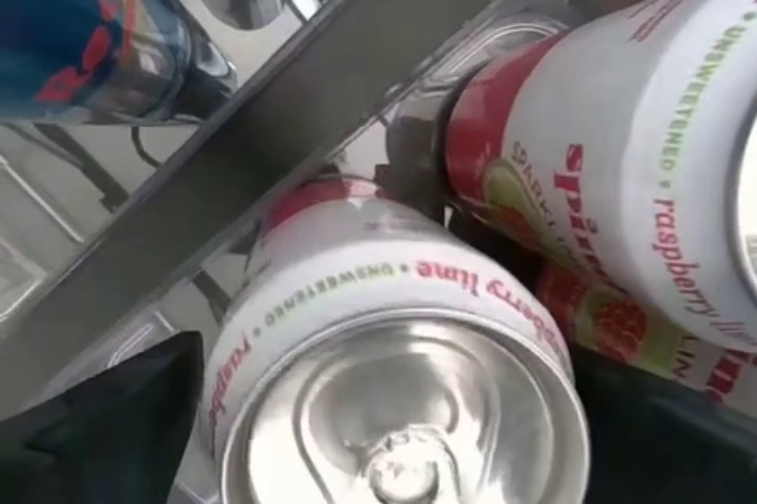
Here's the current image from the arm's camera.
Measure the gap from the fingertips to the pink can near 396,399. 1.2 inches
